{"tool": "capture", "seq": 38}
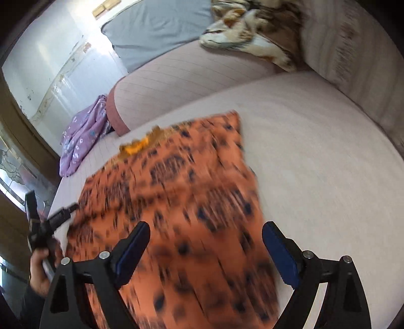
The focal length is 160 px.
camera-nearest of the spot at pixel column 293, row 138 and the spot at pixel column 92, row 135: The spot at pixel column 293, row 138.
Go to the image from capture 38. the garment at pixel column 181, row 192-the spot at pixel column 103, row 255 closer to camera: The spot at pixel column 103, row 255.
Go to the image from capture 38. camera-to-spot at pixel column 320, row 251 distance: 12 cm.
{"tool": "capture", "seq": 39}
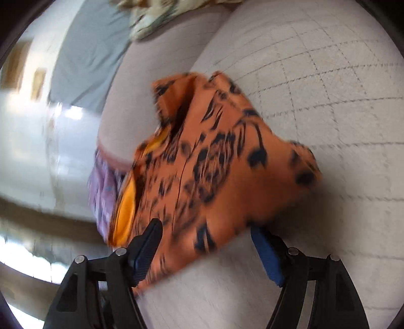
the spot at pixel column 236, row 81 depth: 18 cm.
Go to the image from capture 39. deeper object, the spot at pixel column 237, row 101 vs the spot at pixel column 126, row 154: The spot at pixel column 126, row 154.
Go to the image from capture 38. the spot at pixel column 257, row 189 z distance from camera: 21 cm.
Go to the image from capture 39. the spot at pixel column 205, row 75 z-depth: 26 cm.
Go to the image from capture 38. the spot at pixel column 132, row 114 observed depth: 53 cm.
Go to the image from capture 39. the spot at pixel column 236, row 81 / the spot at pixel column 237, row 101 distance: 6 cm.
